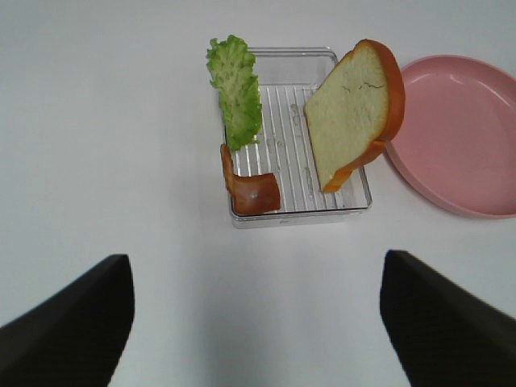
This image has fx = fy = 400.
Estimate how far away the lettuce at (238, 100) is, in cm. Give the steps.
Real size ≈ 10.9 cm
Edges: (226, 39), (247, 143)
Size in pixels = √((247 − 226)² + (143 − 39)²) = 106 px
Depth = focal length × real size / size in pixels = 400 × 10.9 / 106 = 41.1 cm
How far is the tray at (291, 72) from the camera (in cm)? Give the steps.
Real size ≈ 19.0 cm
Edges: (289, 49), (301, 223)
Size in pixels = √((301 − 289)² + (223 − 49)²) = 174 px
Depth = focal length × real size / size in pixels = 400 × 19.0 / 174 = 43.7 cm
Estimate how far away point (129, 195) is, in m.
0.392
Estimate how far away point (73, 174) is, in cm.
39.3
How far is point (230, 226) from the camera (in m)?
0.394
